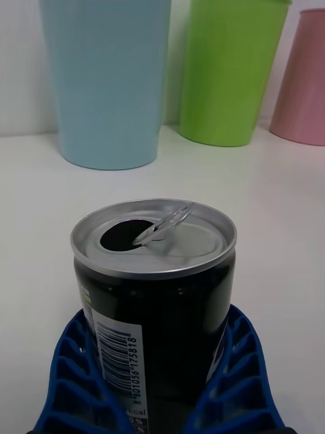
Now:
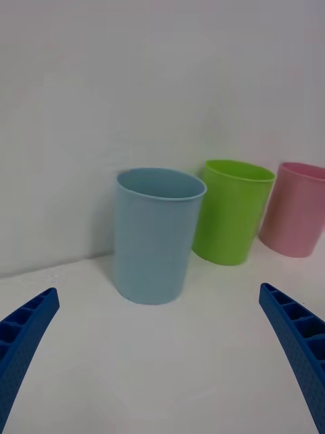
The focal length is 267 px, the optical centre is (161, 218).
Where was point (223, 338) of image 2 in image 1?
[199, 201]
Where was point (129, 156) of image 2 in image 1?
out of view
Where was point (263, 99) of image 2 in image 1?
out of view
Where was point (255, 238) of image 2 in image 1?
[264, 128]
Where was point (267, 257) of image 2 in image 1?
[277, 142]
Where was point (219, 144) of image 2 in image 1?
out of view
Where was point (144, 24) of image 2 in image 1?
out of view
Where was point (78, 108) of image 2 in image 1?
out of view
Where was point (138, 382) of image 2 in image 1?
[54, 233]
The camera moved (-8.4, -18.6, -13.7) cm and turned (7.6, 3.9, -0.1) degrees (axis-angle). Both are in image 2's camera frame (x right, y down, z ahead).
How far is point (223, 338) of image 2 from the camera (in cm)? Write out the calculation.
Match in image 1: (199, 201)
Lens distortion: small
Without the rotation = (199, 201) rotated by (-7.6, -3.9, 0.1) degrees = (181, 237)
Parallax in y = 237 - 338 = -101 px
Pixels from centre = 237 - 218 = 19 px
Depth = (focal length * move down - pixels from centre * move ahead) / parallax = (267 * (-18.6) - 19 * (-13.7)) / (-101) = (-4966.2 - (-260.3)) / (-101) = -4705.9 / (-101) = 46.6 cm
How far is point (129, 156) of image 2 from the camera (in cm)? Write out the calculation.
Match in image 1: out of view, so can't triangulate
Depth by eye ~ 56.3 cm
